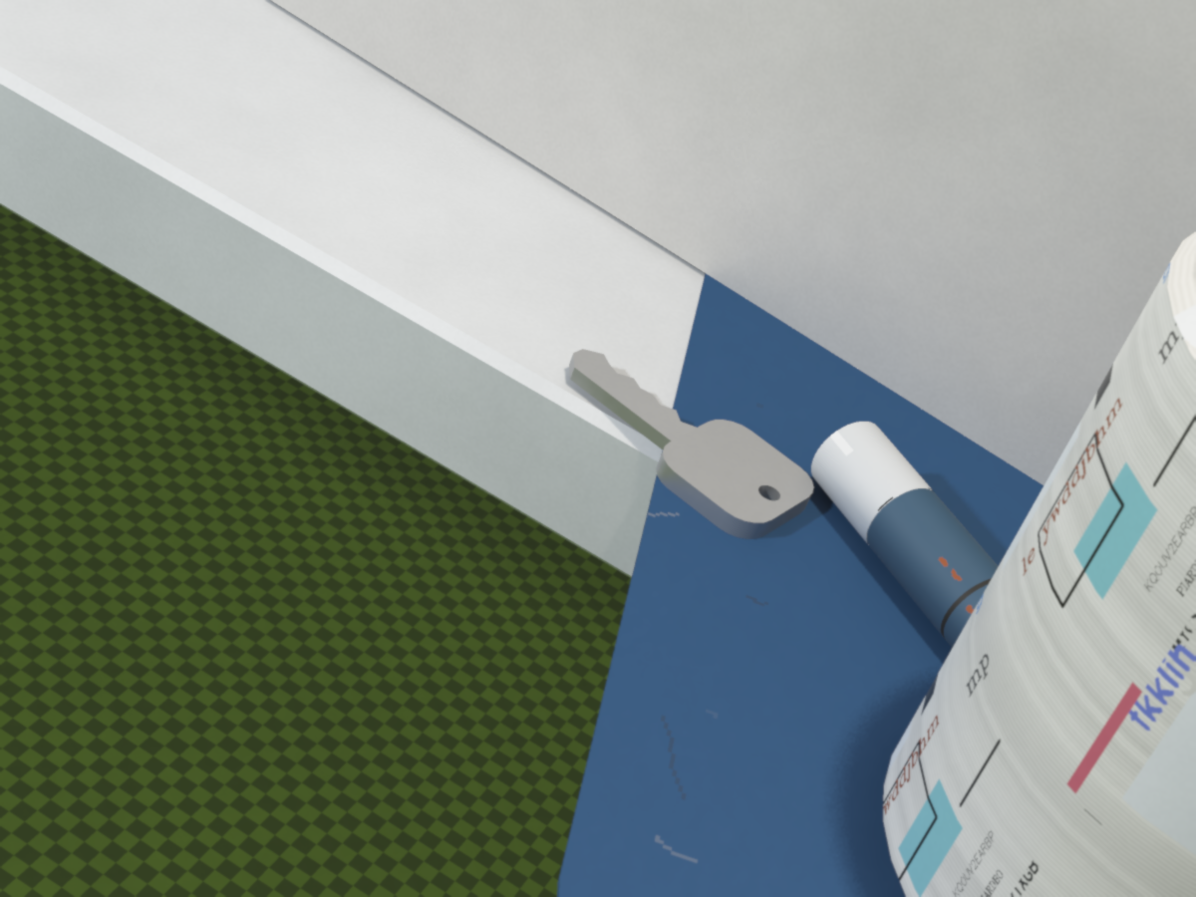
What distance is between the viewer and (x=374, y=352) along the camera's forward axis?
1.232 ft

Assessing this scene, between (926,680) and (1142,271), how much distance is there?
0.085 m

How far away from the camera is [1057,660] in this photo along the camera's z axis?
0.252m

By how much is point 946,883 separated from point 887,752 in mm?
41

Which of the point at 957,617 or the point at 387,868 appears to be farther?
the point at 387,868

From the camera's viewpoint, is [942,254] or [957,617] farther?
[942,254]

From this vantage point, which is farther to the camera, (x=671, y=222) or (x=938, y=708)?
(x=671, y=222)

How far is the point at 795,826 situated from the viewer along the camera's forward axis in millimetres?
294

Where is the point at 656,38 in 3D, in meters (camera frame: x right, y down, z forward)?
(0.011, -0.079, 0.393)

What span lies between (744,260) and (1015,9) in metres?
0.076

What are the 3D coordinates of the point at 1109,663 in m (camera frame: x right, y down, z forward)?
(0.061, 0.026, 0.244)

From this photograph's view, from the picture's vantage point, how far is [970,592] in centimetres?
32.9

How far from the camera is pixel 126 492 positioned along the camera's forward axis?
4.384ft

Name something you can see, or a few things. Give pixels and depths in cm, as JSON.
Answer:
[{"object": "key", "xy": [704, 455], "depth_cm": 35.1}]

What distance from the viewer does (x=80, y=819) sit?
112.0 centimetres

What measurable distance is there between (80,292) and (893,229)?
1.191m

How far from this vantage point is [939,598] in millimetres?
332

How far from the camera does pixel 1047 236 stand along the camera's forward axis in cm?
36.5
